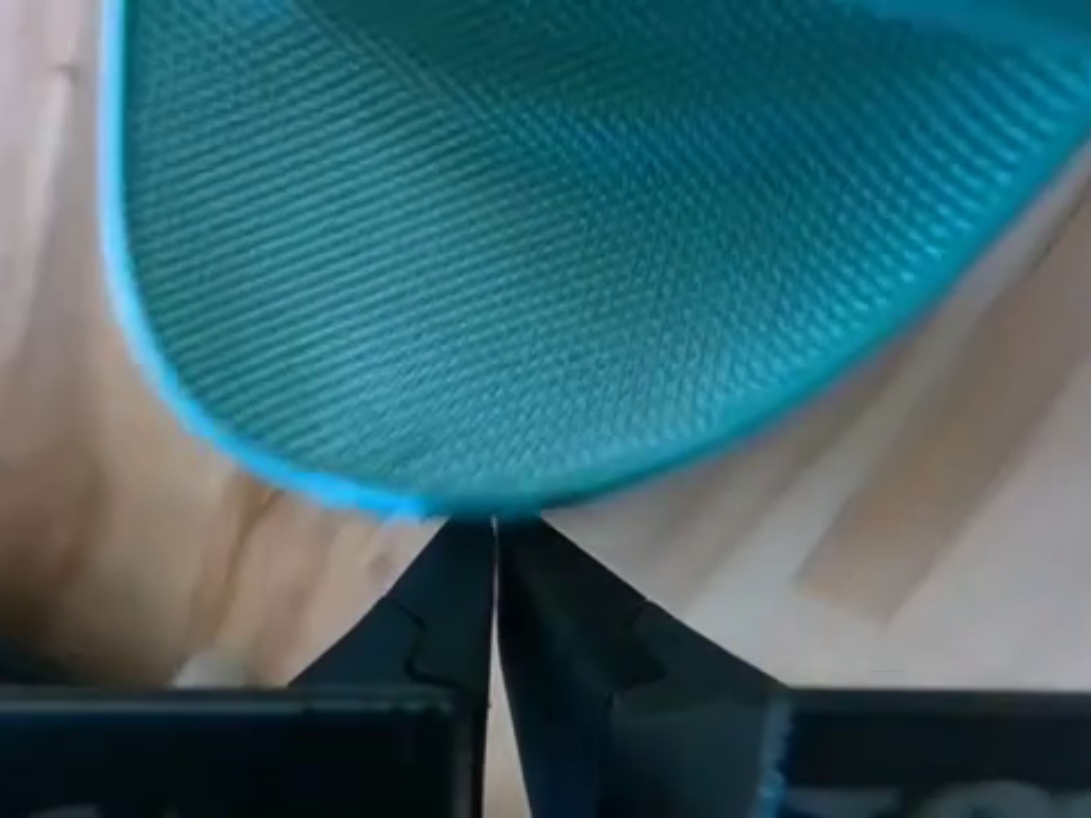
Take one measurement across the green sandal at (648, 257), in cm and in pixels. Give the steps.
Actual size ≈ 11.8 cm
Endpoints: (107, 257), (971, 257)
Size in pixels = 971 - 107 = 864 px
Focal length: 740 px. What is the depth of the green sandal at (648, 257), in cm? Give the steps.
Distance from the camera = focal length * actual size / size in pixels = 740 * 11.8 / 864 = 10.1 cm
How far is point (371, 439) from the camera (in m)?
0.107
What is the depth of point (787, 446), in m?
0.107
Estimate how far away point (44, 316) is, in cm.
12.3
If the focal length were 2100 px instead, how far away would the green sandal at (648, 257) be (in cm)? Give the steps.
Distance from the camera = focal length * actual size / size in pixels = 2100 * 11.8 / 864 = 28.7 cm
